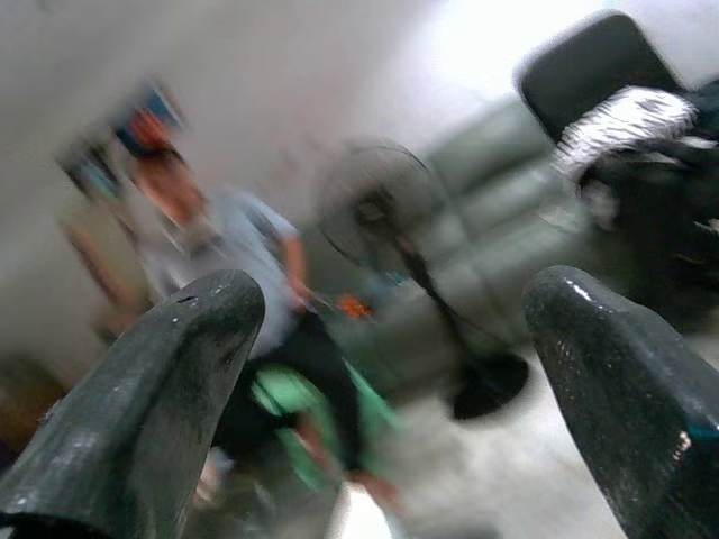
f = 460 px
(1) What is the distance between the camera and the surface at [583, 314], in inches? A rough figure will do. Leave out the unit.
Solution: 3
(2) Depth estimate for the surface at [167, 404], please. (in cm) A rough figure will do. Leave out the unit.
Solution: 6
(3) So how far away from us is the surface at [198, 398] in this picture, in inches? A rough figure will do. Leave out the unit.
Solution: 3
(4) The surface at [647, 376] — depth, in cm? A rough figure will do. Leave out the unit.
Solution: 6
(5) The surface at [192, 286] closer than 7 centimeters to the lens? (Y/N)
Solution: N
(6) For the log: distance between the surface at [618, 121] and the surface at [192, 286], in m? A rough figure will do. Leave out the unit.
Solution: 1.11
